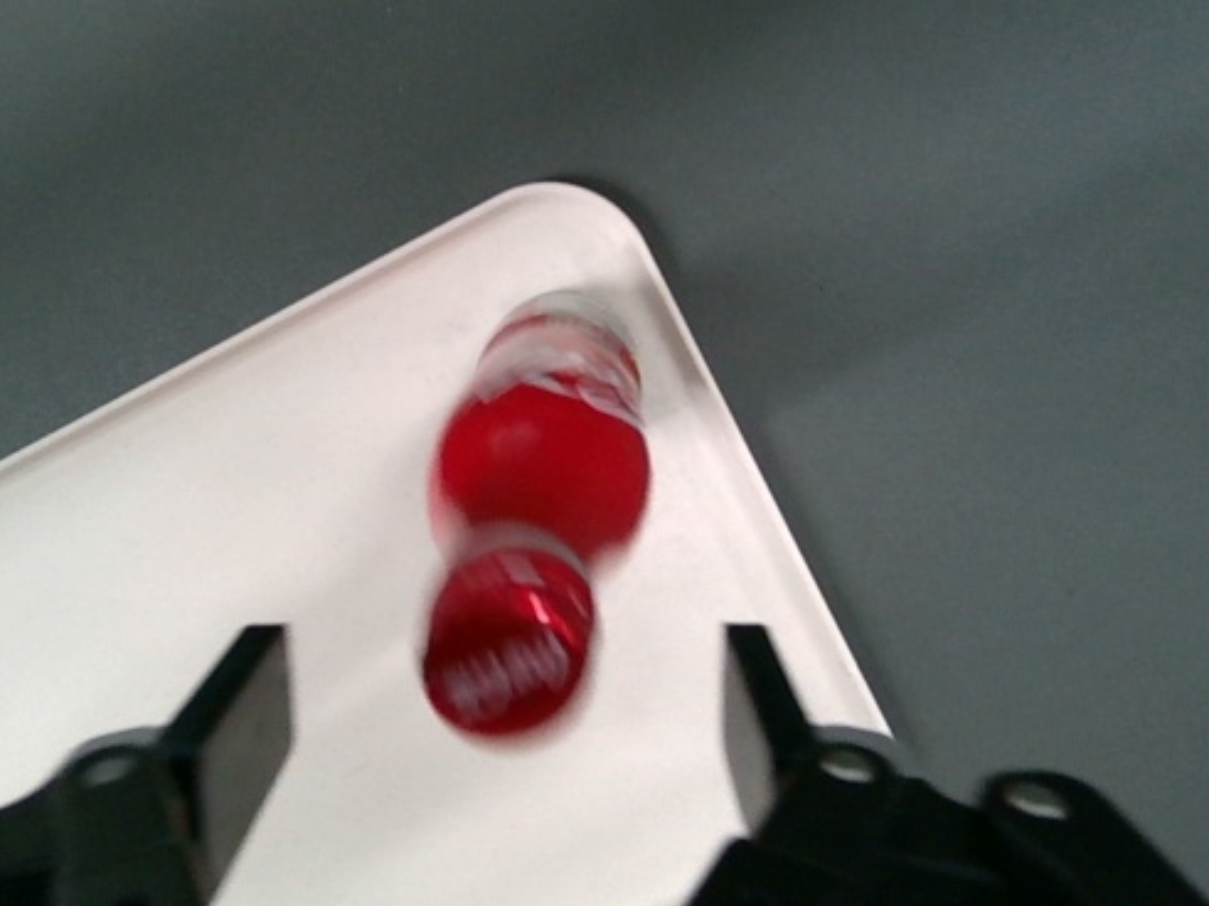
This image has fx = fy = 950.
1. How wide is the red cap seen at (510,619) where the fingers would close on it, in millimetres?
25 mm
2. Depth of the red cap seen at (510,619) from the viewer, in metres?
0.149 m
